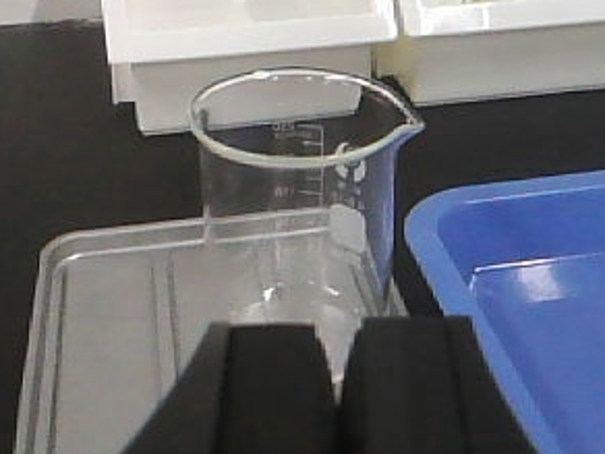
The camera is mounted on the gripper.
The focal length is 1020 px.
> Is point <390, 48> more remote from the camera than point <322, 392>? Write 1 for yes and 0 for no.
1
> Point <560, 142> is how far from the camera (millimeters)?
555
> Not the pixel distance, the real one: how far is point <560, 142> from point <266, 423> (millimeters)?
486
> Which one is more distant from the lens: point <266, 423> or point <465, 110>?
point <465, 110>
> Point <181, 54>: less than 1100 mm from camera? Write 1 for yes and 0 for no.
1
